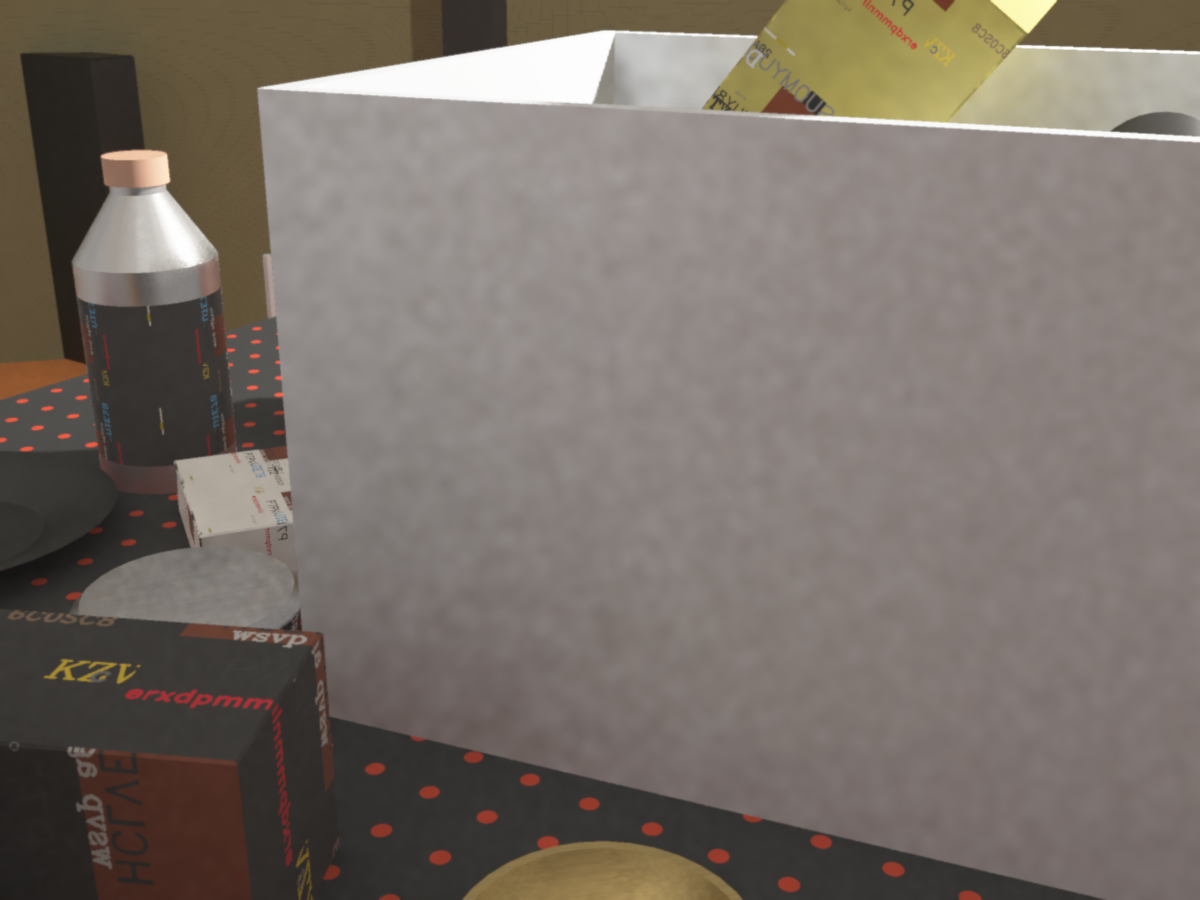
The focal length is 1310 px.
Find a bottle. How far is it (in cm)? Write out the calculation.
Pixel: (152, 330)
Edges: (133, 151), (170, 492)
Span in pixels = √((170 − 133)² + (492 − 151)²) = 343 px
Physical span ≈ 16.8 cm
Depth = focal length × physical span / span in pixels = 1310 × 16.8 / 343 = 64.2 cm
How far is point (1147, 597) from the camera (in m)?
0.351
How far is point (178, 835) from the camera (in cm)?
32.7
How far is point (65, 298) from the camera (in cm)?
342.5
